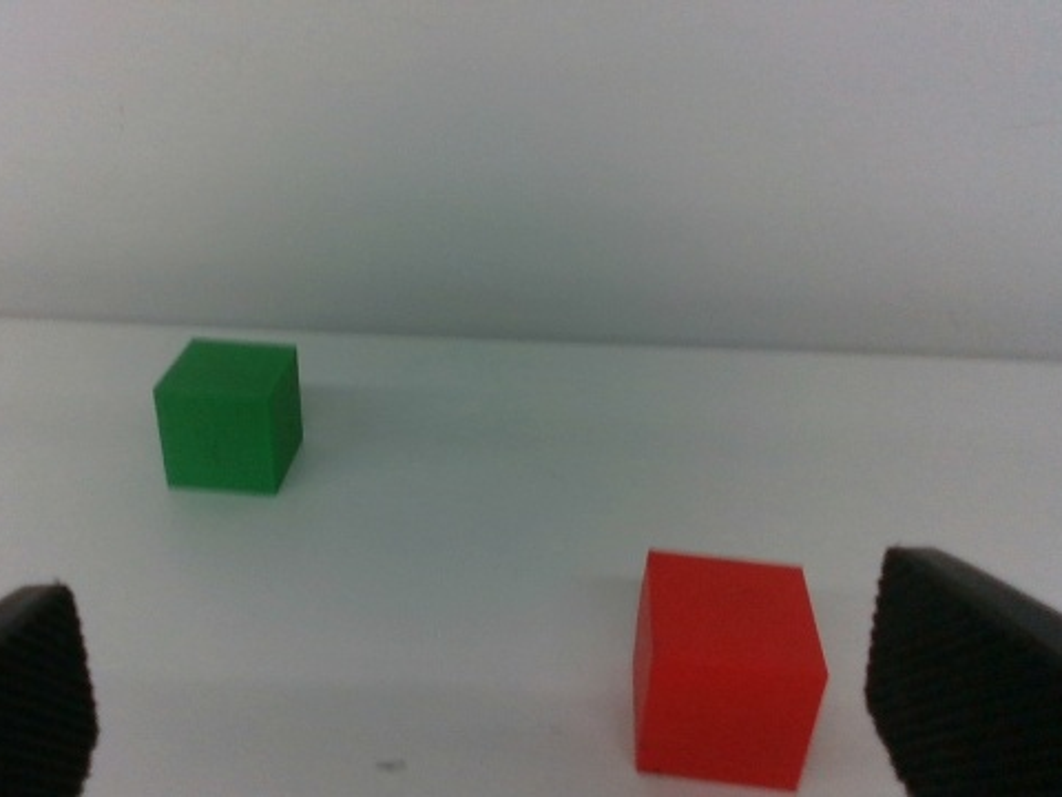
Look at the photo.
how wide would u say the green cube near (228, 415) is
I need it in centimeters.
6 cm
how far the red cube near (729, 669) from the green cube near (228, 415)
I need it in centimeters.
23 cm
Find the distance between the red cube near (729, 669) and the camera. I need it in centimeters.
29 cm
